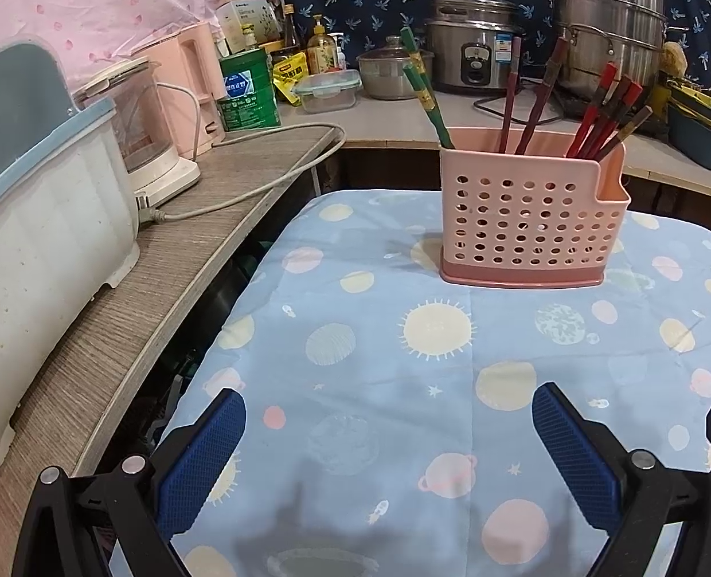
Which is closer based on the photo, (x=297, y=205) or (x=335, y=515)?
(x=335, y=515)

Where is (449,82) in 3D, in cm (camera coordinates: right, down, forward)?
(22.1, -50.5, 73.2)

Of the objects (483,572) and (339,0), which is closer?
(483,572)

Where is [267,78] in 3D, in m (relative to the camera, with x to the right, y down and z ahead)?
(-0.190, -0.430, 0.619)

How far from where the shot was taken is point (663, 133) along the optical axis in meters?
0.518

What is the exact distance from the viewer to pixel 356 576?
176 millimetres

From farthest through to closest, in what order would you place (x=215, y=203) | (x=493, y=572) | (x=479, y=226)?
(x=215, y=203), (x=479, y=226), (x=493, y=572)

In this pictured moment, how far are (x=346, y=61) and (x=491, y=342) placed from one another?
3.702ft

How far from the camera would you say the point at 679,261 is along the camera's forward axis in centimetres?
31.2

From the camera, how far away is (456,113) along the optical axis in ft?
2.113

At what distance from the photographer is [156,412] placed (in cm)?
49.8

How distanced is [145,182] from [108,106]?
0.221 m

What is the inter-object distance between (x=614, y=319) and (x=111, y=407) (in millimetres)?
463

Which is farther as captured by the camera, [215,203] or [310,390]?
[215,203]

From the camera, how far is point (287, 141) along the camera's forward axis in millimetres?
547

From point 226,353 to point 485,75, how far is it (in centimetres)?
78.7

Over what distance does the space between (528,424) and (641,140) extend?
2.337 feet

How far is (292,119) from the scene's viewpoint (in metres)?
0.725

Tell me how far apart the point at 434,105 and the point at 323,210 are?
0.285 m

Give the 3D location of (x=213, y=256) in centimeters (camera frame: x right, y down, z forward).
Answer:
(-14.7, -3.2, 34.1)

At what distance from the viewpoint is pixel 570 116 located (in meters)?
0.609

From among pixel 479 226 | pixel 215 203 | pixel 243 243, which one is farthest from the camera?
pixel 243 243

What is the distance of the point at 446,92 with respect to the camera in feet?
2.529
